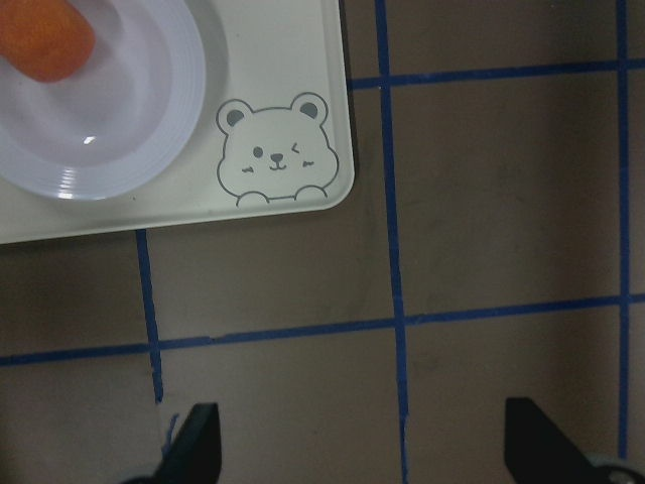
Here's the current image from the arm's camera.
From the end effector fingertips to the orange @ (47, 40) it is 37 centimeters.
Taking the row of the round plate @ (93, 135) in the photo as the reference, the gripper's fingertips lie below it.
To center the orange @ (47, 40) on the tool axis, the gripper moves 23 centimeters left and 20 centimeters up.
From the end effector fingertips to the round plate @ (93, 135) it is 39 centimeters.
